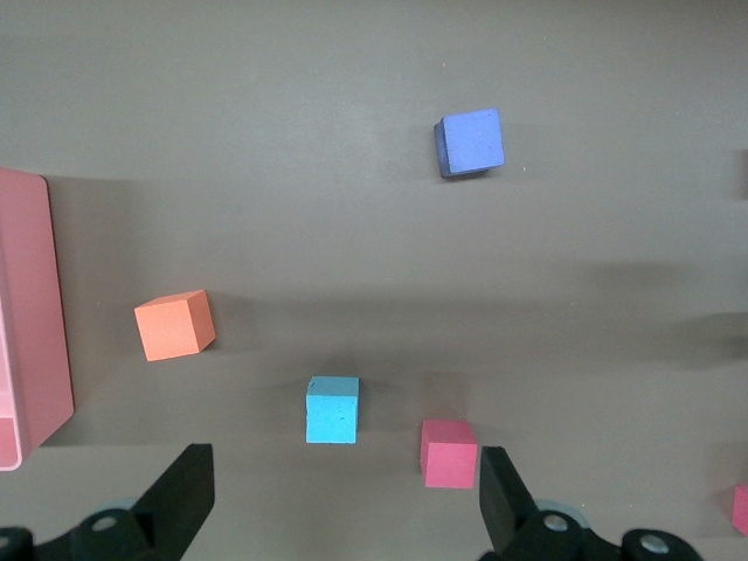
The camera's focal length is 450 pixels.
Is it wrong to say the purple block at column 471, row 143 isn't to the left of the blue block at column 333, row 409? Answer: no
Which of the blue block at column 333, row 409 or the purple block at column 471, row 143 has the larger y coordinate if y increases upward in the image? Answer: the purple block
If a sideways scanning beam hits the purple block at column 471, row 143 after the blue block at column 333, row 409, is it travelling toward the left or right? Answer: right
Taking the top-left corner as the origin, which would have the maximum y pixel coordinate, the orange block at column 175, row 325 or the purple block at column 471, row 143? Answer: the orange block
